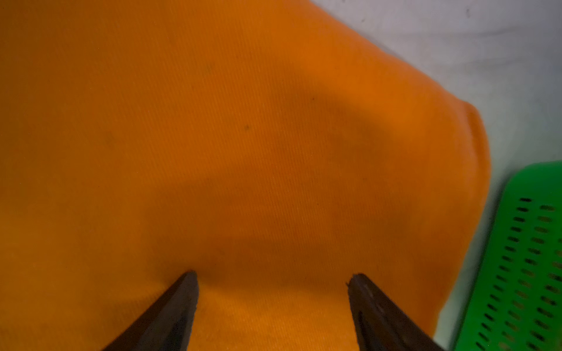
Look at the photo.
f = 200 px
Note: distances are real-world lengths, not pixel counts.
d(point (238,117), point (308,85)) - 4.1 cm
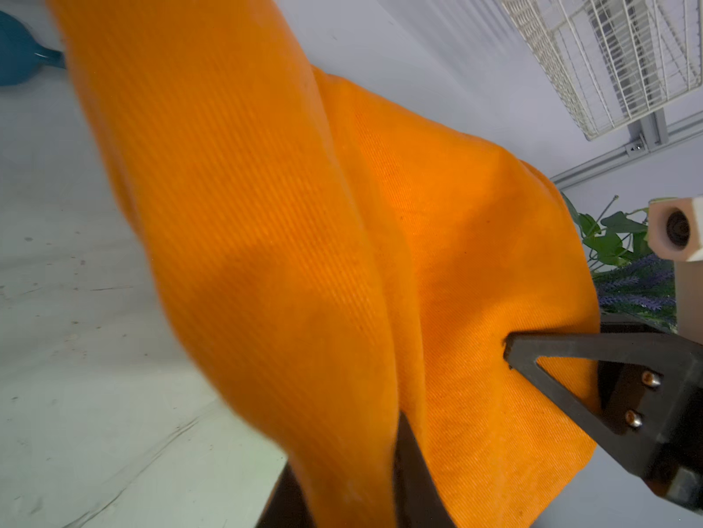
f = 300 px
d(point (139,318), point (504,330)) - 30.3 cm
